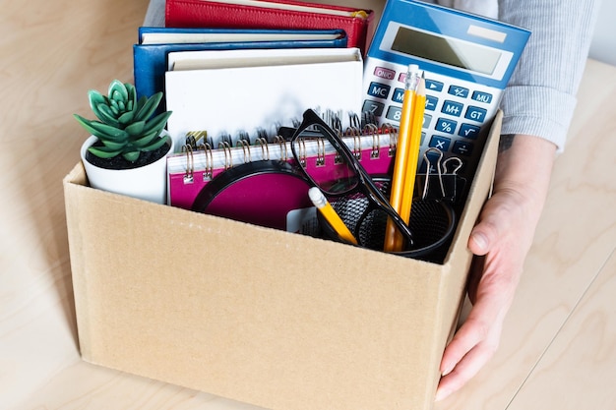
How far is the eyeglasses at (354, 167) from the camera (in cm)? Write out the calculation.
Edge pixels: (307, 109), (410, 245)
Actual size across the view ~ 14.5 cm
Size in the image = sqrt((410 - 307)**2 + (245 - 109)**2) = 171 px
Focal length ~ 770 px
Depth = focal length * actual size / size in the image = 770 * 14.5 / 171 = 65.3 cm
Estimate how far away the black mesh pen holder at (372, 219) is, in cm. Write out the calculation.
Edge pixels: (318, 211), (449, 243)
Actual size across the view ~ 11.7 cm
Size in the image = sqrt((449 - 318)**2 + (243 - 211)**2) = 135 px
Depth = focal length * actual size / size in the image = 770 * 11.7 / 135 = 66.7 cm
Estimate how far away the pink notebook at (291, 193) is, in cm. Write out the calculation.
Edge pixels: (166, 193), (390, 170)
Actual size across the view ~ 18.7 cm
Size in the image = sqrt((390 - 166)**2 + (193 - 170)**2) = 225 px
Depth = focal length * actual size / size in the image = 770 * 18.7 / 225 = 64.0 cm
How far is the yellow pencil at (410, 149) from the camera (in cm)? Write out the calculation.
Edge pixels: (422, 73), (403, 220)
Actual size across the view ~ 12.5 cm
Size in the image = sqrt((422 - 403)**2 + (220 - 73)**2) = 148 px
Depth = focal length * actual size / size in the image = 770 * 12.5 / 148 = 65.0 cm
